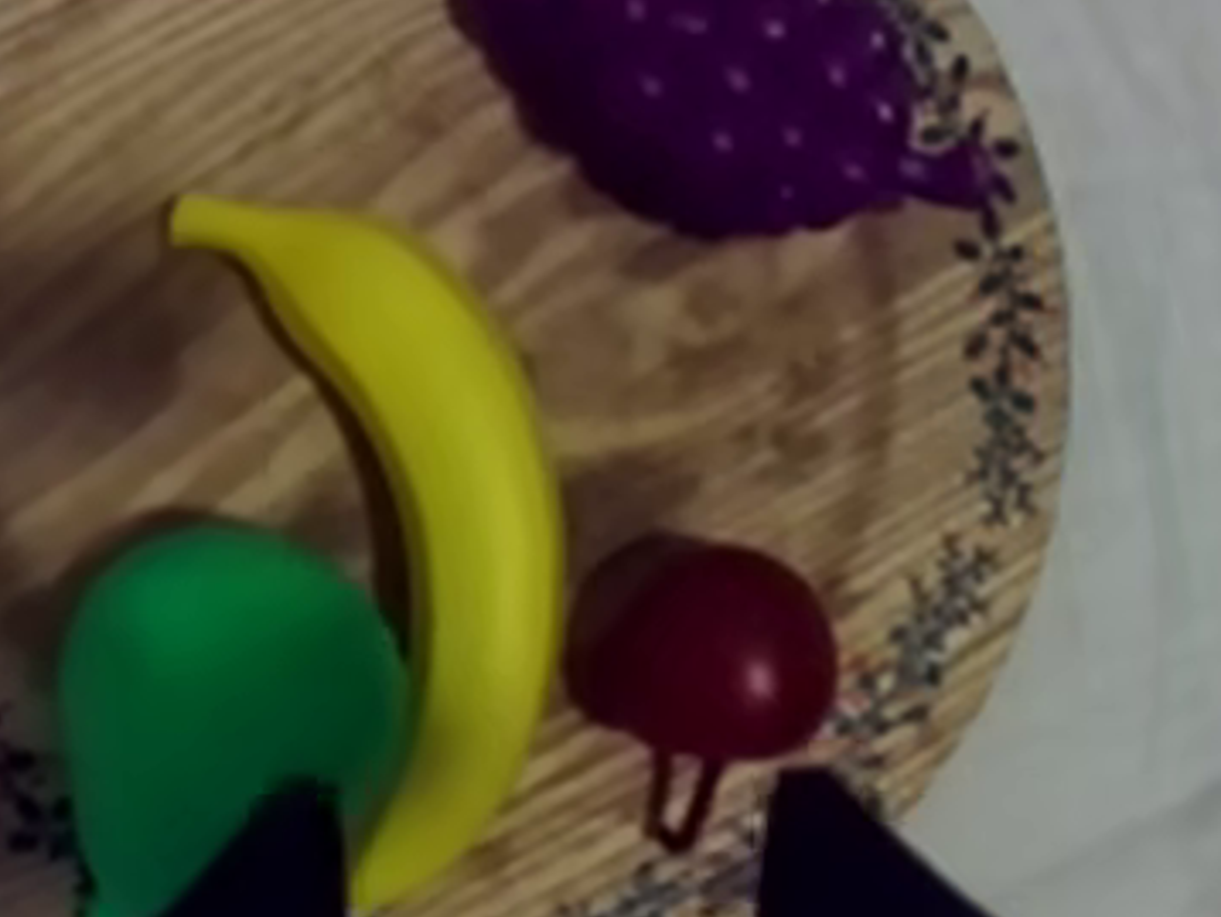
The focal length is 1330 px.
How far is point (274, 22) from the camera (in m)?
0.275
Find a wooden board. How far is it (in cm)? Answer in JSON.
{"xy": [39, 294], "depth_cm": 26.9}
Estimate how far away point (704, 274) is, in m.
0.308
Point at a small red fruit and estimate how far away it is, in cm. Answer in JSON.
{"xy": [704, 645], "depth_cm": 27.5}
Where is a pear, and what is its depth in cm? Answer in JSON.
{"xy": [216, 703], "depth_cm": 23.4}
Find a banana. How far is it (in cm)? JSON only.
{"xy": [428, 570], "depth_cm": 26.4}
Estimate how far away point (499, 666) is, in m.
0.266
